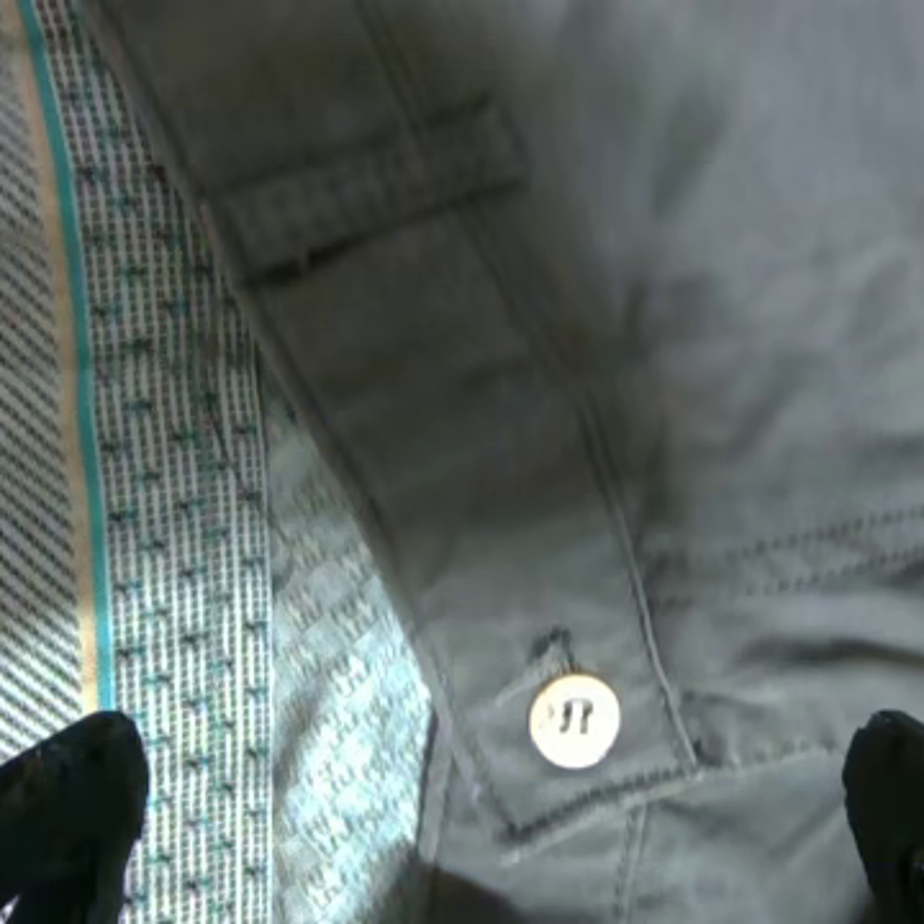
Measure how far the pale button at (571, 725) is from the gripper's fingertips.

0.058m

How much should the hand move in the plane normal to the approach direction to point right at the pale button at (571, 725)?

0.013m to the right; 0.036m down

